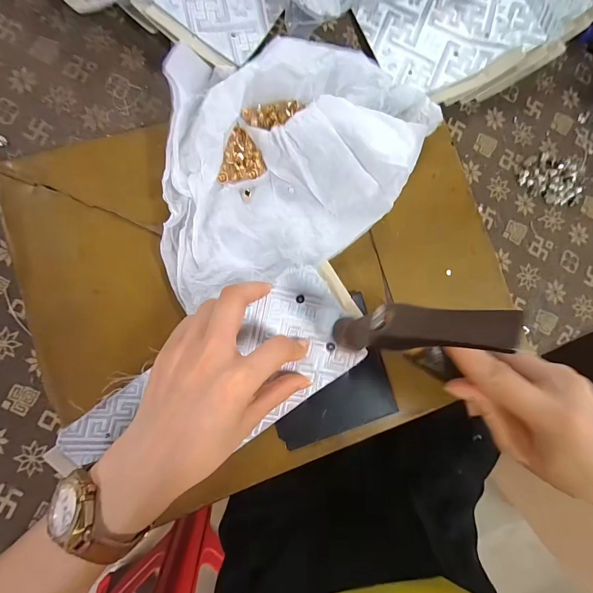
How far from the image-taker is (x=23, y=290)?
0.26 m

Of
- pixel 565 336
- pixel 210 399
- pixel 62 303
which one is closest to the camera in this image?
pixel 210 399

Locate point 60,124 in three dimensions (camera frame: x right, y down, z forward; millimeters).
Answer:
(-206, -149, 282)

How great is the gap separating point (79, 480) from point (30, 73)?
0.33 metres

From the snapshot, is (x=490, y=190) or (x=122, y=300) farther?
(x=490, y=190)

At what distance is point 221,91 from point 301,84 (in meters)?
0.08

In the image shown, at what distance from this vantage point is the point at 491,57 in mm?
309

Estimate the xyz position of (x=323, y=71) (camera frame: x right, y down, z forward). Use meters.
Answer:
(0.024, -0.196, 0.282)

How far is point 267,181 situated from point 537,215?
0.906ft

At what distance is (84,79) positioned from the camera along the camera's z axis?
288 mm

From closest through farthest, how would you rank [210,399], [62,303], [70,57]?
[210,399], [62,303], [70,57]

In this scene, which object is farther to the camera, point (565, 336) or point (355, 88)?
point (565, 336)

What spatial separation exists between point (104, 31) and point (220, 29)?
0.11m

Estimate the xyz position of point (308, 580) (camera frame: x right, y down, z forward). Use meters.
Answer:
(0.015, 0.351, 0.400)

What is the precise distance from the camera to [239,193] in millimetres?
283

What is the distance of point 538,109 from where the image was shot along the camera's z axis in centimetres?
34.2

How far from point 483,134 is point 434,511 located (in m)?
0.45

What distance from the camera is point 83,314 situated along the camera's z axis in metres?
0.25

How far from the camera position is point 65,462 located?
22.5cm

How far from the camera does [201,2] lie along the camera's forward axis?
0.953 ft

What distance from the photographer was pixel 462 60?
0.31 metres

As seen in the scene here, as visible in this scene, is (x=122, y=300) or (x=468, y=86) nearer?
(x=122, y=300)

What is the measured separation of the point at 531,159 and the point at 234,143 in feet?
0.99
